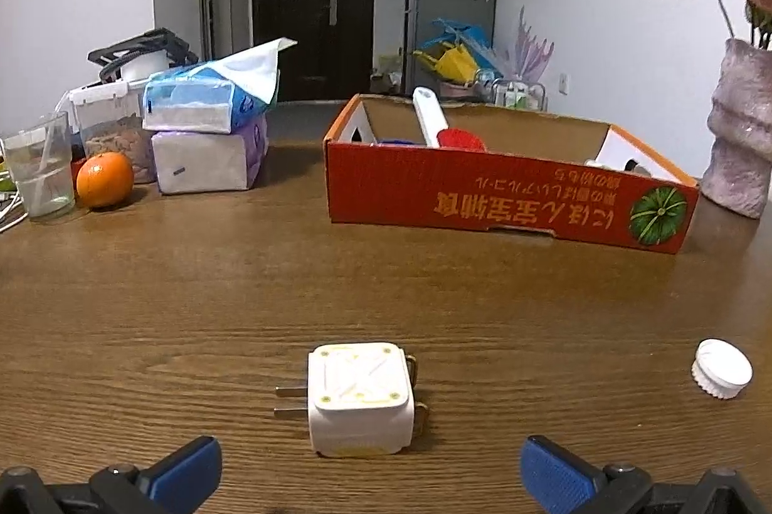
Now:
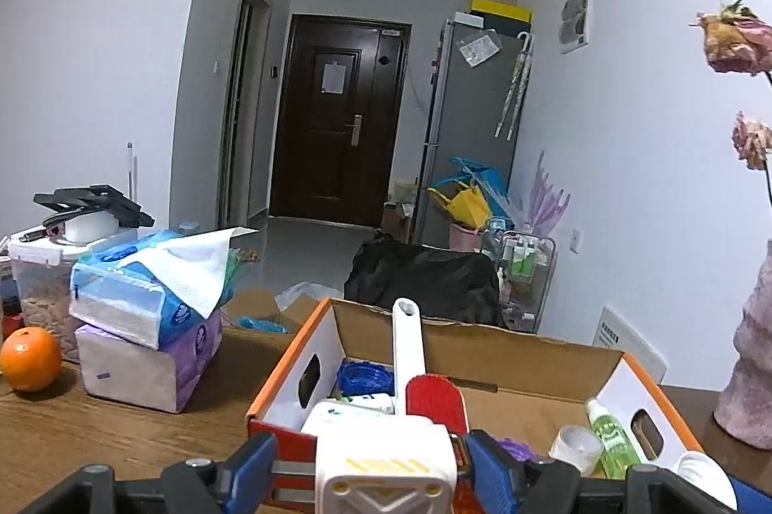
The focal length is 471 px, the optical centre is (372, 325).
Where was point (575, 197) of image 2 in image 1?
[558, 44]
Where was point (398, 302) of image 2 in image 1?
[417, 90]
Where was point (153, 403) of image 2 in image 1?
[226, 185]
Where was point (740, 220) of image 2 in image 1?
[713, 48]
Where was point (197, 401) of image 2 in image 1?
[260, 181]
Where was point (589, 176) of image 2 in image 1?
[570, 23]
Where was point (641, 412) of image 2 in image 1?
[632, 162]
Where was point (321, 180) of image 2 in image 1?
[304, 62]
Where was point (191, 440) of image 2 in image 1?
[265, 201]
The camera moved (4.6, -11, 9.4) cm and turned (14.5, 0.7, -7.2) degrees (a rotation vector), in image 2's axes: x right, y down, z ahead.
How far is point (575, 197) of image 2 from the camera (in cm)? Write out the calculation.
Match in image 1: (558, 44)
Lens distortion: too large to triangulate
Depth ~ 174.1 cm
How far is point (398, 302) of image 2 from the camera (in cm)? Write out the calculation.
Match in image 1: (417, 90)
Lens distortion: too large to triangulate
Depth ~ 45.6 cm
